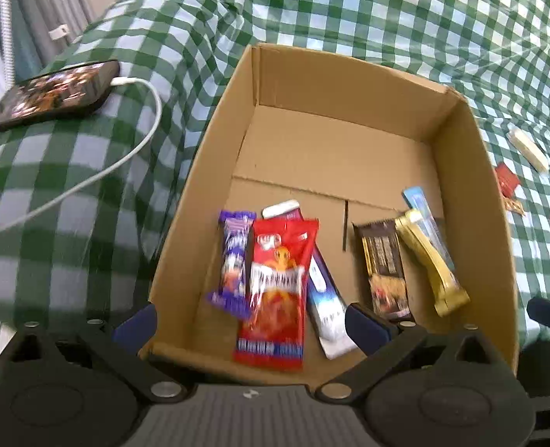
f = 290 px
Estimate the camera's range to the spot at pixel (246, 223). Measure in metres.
0.279
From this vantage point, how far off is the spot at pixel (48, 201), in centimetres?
17.0
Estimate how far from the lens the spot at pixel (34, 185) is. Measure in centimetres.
16.9
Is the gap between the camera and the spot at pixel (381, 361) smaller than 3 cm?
no
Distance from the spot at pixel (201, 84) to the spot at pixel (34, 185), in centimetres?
30.8
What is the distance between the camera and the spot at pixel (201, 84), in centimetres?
40.3
